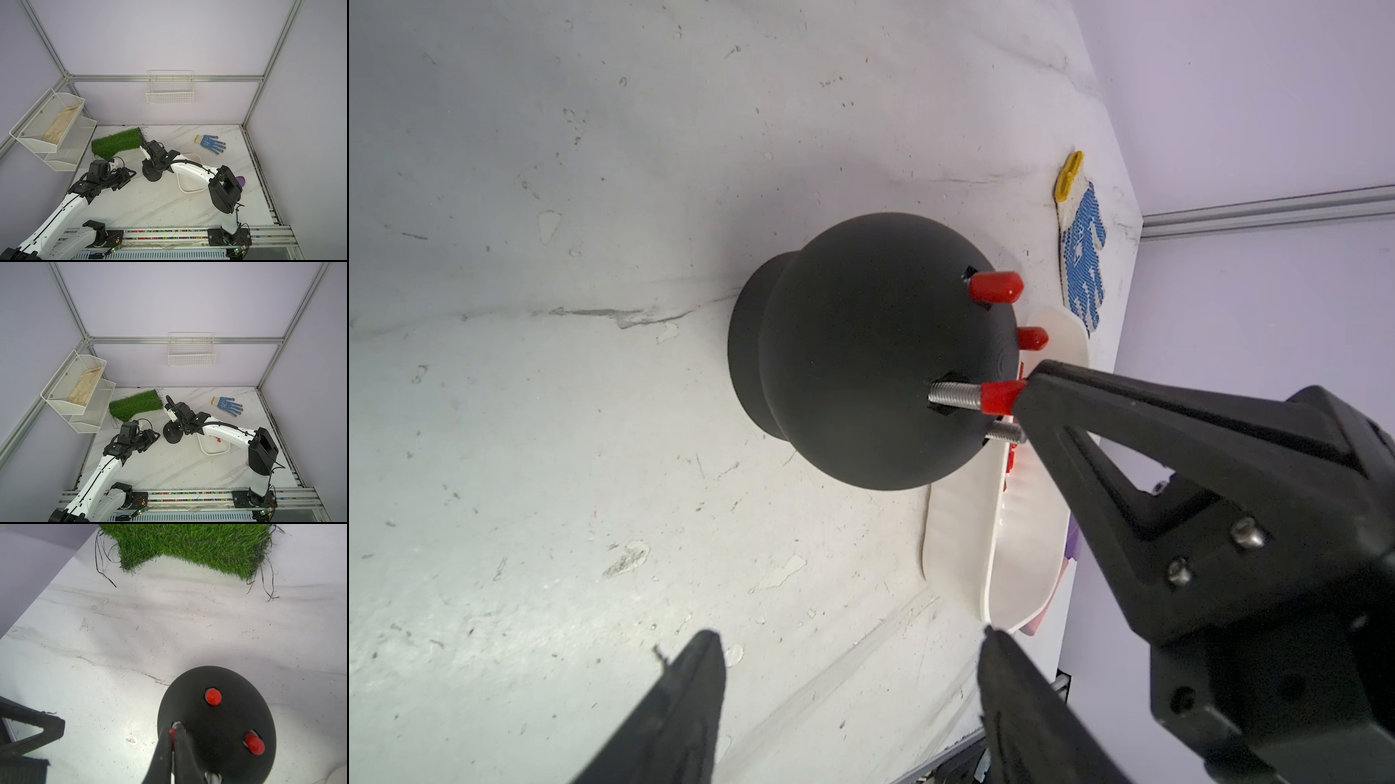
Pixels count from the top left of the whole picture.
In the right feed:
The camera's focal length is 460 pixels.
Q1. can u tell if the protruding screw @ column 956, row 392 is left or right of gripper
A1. right

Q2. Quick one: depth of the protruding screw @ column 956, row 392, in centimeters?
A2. 15.8

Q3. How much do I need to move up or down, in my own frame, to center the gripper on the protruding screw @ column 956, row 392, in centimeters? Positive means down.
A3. -1.9

